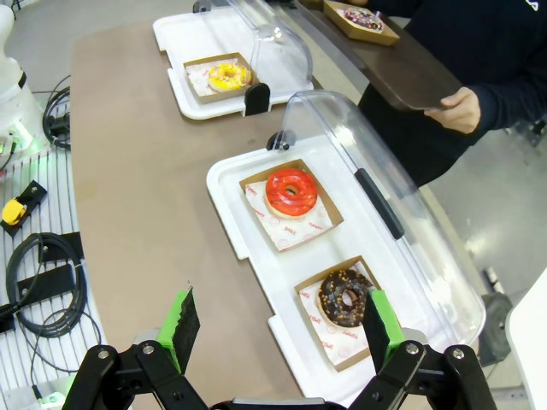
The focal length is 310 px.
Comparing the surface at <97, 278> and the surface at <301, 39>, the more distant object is the surface at <301, 39>.
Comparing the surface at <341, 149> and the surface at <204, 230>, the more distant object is the surface at <204, 230>.
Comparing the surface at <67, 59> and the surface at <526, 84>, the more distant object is the surface at <67, 59>.
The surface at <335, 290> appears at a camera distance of 44.7cm.
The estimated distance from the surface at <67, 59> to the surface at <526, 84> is 263.6cm.
